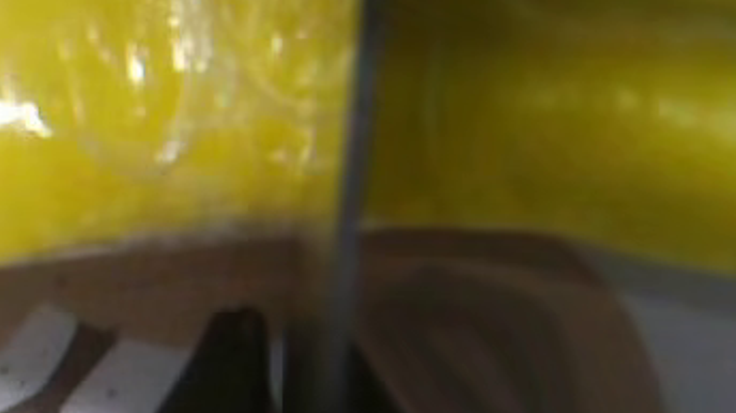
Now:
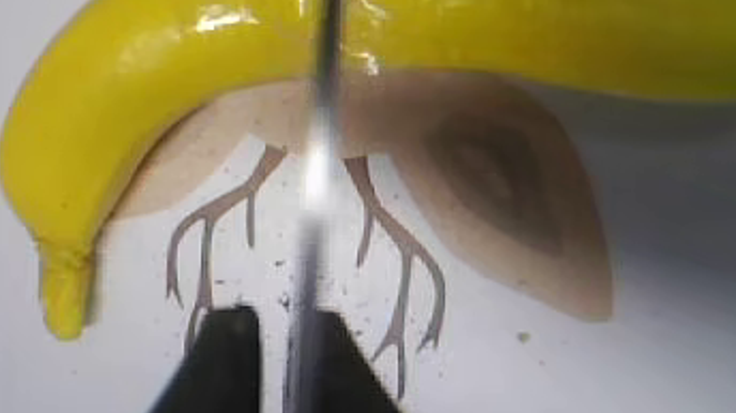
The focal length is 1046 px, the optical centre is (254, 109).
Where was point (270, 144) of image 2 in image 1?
[86, 322]
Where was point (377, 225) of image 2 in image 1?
out of view
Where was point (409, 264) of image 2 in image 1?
out of view
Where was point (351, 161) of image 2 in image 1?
hidden
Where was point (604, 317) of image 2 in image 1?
out of view
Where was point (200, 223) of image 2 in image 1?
out of view
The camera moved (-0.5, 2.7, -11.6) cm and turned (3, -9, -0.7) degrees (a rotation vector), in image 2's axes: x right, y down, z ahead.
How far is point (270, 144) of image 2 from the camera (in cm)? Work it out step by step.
Same point in image 1: (86, 322)
Lens distortion: small
Without the rotation = (86, 322) rotated by (-3, 9, 0.7) degrees = (248, 376)
Disparity in y = 376 − 144 = 232 px
Pixels from centre = 376 − 109 = 267 px
Depth = (focal length × move down − pixels from centre × move ahead) ÷ disparity = (1046 × 2.7 − 267 × (-11.6)) ÷ 232 = (2824.2 − (-3097.2)) ÷ 232 = 5921.4 ÷ 232 = 25.5 cm
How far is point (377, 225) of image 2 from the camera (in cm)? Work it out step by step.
Same point in image 1: out of view, so can't triangulate
Estimated depth ≈ 25.1 cm
